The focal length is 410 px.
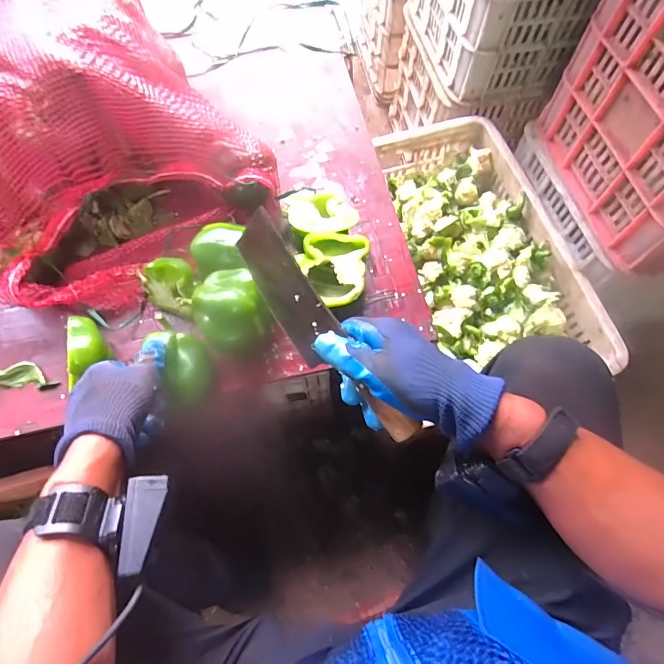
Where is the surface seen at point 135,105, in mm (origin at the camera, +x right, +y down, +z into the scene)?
(-224, -258, 463)

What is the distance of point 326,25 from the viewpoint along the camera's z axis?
0.731 metres

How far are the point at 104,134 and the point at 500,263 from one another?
57.0 centimetres

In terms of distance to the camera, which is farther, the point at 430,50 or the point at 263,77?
the point at 430,50

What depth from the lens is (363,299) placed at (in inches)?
21.08

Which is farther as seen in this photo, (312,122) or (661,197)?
(312,122)

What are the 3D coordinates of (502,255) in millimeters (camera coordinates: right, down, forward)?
(270, -122, 649)

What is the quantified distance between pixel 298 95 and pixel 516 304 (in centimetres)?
48.4

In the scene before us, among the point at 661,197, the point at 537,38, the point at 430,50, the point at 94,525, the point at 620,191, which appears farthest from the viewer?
the point at 430,50

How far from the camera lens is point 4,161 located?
44.2 cm

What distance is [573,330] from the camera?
0.629 m

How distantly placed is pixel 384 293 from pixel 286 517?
1.547 ft

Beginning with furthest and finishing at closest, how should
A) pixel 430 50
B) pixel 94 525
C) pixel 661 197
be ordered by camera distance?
pixel 430 50, pixel 661 197, pixel 94 525

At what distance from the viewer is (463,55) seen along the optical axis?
678 millimetres

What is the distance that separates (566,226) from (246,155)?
1.701 feet

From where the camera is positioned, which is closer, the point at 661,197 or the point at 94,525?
the point at 94,525

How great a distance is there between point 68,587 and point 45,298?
365mm

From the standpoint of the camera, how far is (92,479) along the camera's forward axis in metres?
0.305

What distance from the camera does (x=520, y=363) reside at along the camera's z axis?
393 millimetres

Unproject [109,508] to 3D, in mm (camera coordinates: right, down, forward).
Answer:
(-169, 134, 304)

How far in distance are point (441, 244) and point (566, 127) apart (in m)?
0.260

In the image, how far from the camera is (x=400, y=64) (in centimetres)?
92.1

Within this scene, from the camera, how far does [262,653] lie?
1.245ft
